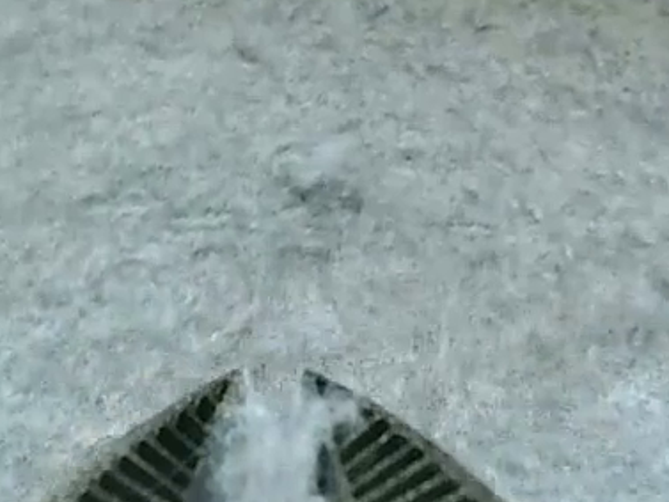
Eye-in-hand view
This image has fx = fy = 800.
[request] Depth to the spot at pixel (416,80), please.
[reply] 11.3 inches.
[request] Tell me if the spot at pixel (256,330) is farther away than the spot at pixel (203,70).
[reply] No.
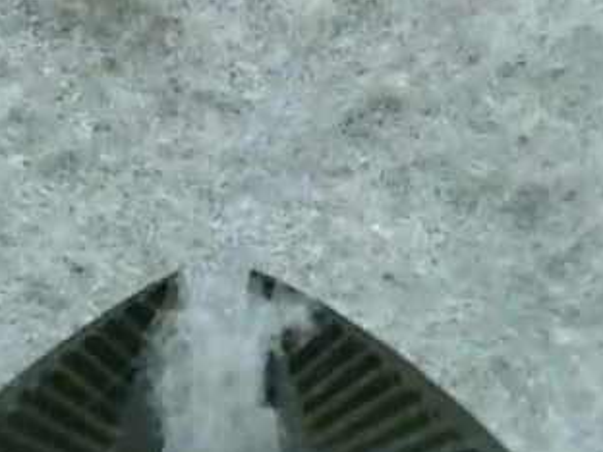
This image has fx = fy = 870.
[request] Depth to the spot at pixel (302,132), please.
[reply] 5.5 inches.
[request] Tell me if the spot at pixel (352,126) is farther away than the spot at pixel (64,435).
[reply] Yes.
